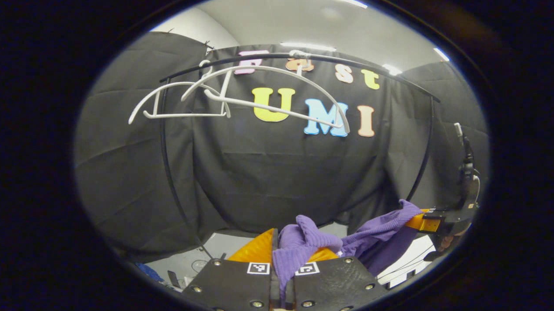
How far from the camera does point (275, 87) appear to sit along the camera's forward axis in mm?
1007

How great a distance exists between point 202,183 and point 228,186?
25.4 centimetres

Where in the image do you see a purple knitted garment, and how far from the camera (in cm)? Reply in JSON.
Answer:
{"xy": [313, 245], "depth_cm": 8.4}

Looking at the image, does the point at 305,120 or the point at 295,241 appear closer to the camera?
the point at 295,241

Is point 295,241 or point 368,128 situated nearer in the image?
point 295,241

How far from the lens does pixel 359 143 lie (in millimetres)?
1038

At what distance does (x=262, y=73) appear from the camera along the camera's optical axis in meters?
0.980

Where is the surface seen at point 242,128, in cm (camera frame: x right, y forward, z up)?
(-26.6, 104.0, 23.7)

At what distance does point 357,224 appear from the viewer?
109.8 cm

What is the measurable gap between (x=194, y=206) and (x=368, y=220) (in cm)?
161.8

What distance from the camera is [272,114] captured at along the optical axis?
3.362ft

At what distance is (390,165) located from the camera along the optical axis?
33.36 inches

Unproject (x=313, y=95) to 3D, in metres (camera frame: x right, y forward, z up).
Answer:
(0.295, 1.000, 0.545)

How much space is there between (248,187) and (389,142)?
1.288 metres

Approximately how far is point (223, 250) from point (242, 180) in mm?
809

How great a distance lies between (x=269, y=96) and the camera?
103.1 centimetres

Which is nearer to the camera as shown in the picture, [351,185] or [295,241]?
[295,241]

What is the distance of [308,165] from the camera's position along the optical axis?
1.093 meters

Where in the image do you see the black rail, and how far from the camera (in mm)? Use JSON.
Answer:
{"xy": [303, 56], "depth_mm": 234}
